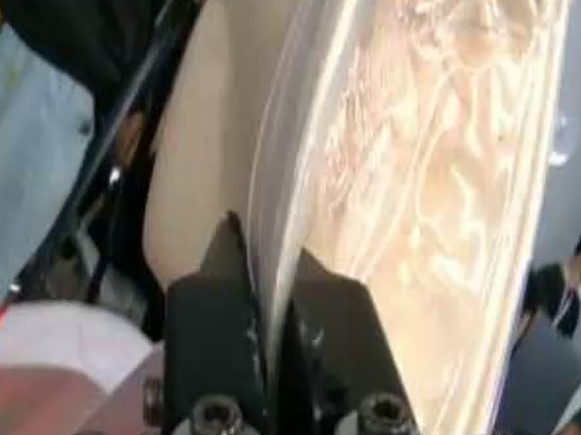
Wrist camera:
Question: Compared to the surface at (467, 146), how much farther from the lens is the surface at (64, 192) (centimetres)?
Answer: 79.4

Question: I want to know how far the surface at (179, 200) is from the camera. (in centimetres)
Answer: 16.7

Question: distance camera the surface at (440, 179)
(in centimetres)
Answer: 20.9

Question: distance from camera to the surface at (38, 225) (centimetres)?
Answer: 100.1

Question: Say the depth of the surface at (127, 85). (in centimetres)
Answer: 99.8

Question: how far apart the surface at (440, 179) and the surface at (179, 200)
(in centimetres)
Answer: 8.6

